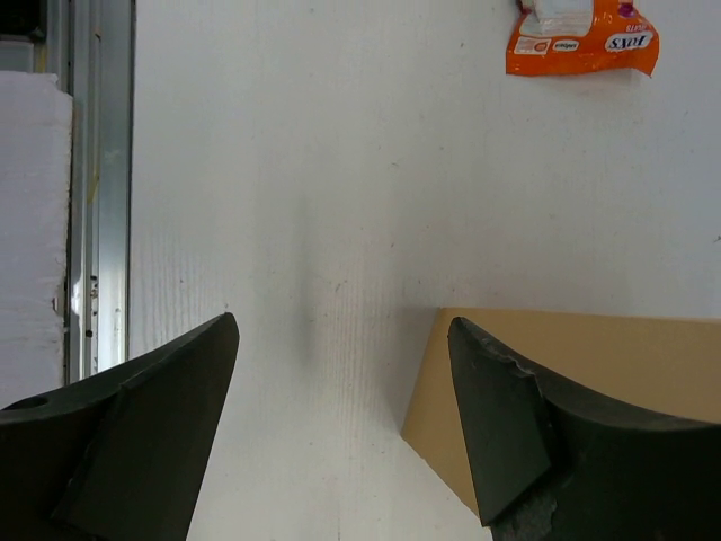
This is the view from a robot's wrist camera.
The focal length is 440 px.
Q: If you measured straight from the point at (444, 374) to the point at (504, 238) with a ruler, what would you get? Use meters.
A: 0.141
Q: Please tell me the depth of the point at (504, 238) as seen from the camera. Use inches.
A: 15.1
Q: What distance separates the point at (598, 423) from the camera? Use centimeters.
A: 6.2
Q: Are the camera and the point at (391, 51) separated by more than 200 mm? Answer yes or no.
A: Yes.
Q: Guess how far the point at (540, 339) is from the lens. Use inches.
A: 8.5
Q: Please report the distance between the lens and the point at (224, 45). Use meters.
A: 0.345
